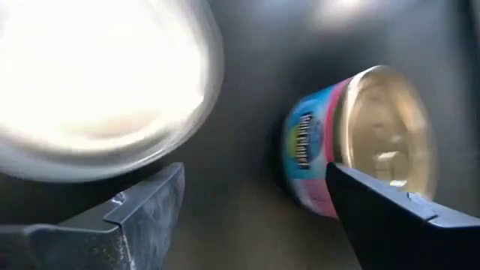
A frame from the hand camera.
Rotating the image by a half turn, which half holds the can @ x=357, y=126, left or right?
Left.

If the gripper shifted slightly right, as seen from its camera, would its distance to the lid @ x=385, y=130 become smaller or larger?
Smaller.

